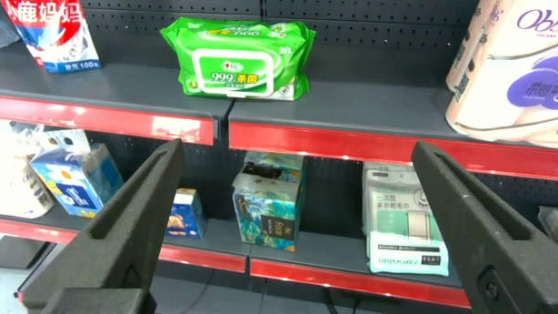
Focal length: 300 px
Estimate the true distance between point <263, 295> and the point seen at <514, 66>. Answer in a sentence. The 3D distance between point <263, 295> and the point seen at <514, 66> comes to 86.1 centimeters.
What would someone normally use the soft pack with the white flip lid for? It looks like a pack of wet wipes, which are used for wiping hands or surfaces clean.
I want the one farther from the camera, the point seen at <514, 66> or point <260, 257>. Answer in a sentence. Comparing how far the point seen at <514, 66> and point <260, 257> are from the camera, the farther is point <260, 257>.
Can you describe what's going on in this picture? A gripper with two dark fingers is facing a set of dark shelves with red front edges and perforated back panels. The shelves hold a scattering of packaged goods, including bags, boxes and soft packs. There is plenty of empty space between the items.
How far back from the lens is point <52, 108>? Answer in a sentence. From the lens, point <52, 108> is about 47.3 centimeters away.
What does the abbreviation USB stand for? Universal Serial Bus
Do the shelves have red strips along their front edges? Yes, red strips run along the front edges of the shelves.
